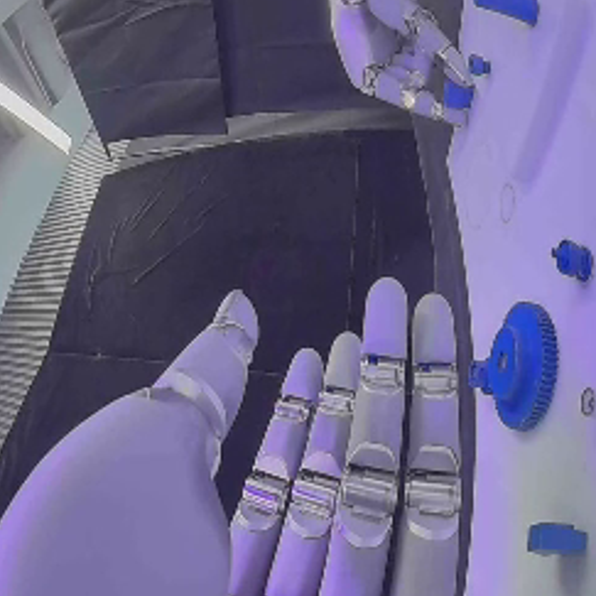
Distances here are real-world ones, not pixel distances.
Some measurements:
[INFO] point column 38, row 273 / point column 236, row 187 distance: 92.5 cm
[INFO] estimated 3D distance, point column 131, row 283 to point column 236, row 236: 36.7 cm
[INFO] d(point column 40, row 79, point column 185, row 266): 208.7 cm
[INFO] camera proximity point column 40, row 79 vs point column 236, row 236: point column 236, row 236
[INFO] point column 38, row 273 depth: 115.8 cm
[INFO] camera-to-point column 131, row 283 distance: 99.5 cm
[INFO] depth to point column 236, row 187: 108.9 cm
